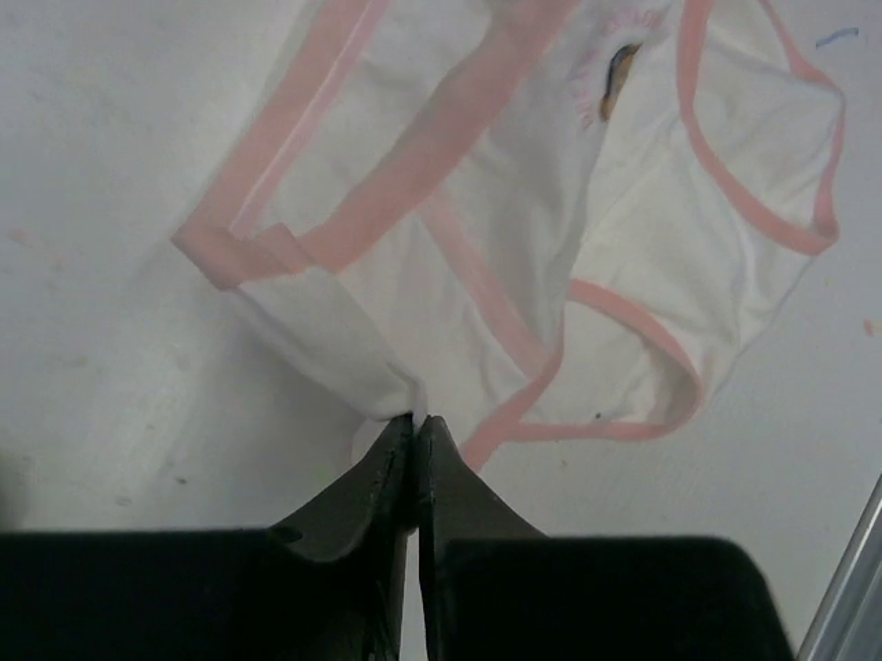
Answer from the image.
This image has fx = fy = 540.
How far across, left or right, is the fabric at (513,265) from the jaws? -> Right by 31 mm
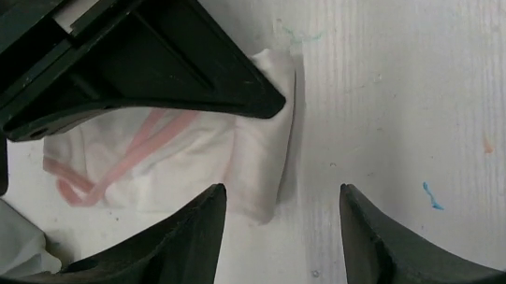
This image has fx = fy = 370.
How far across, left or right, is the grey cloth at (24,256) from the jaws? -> Left by 192 mm
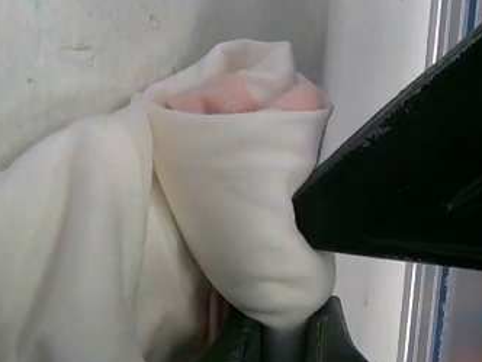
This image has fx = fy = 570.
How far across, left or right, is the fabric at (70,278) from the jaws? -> Left by 33 mm
